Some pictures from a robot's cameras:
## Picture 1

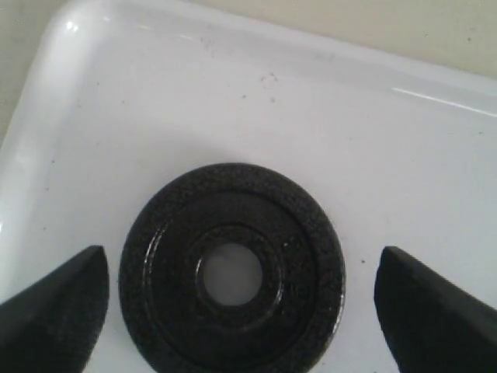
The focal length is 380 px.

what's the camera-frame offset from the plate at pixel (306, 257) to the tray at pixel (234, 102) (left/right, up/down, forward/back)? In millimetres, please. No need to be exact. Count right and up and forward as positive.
-29, 65, 31
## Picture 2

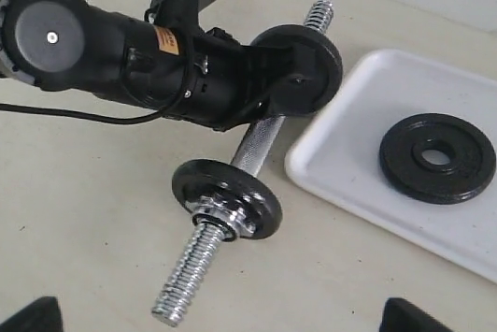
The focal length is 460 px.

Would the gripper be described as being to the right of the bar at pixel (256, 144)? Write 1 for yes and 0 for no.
0
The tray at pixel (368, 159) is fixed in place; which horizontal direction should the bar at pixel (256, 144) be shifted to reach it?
right
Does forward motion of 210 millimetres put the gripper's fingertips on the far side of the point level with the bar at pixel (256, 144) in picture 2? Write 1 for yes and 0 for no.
0
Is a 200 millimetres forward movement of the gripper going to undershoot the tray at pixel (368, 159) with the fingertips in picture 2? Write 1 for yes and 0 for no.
1
